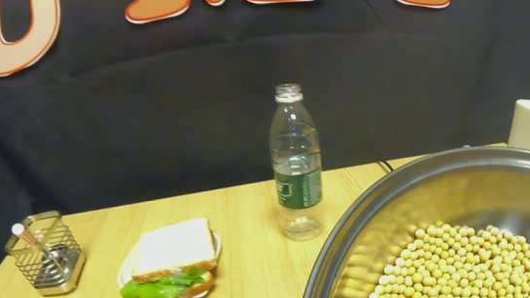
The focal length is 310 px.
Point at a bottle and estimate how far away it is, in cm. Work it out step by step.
Pixel: (292, 135)
Opposite edges: (273, 164), (320, 158)
Span in pixels = √((320 - 273)² + (164 - 158)²) = 47 px
Physical span ≈ 5.3 cm
Distance from the camera = focal length × physical span / span in pixels = 310 × 5.3 / 47 = 35.0 cm
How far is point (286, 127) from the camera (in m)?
0.320
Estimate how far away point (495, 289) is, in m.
0.160
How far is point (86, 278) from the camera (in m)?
0.354
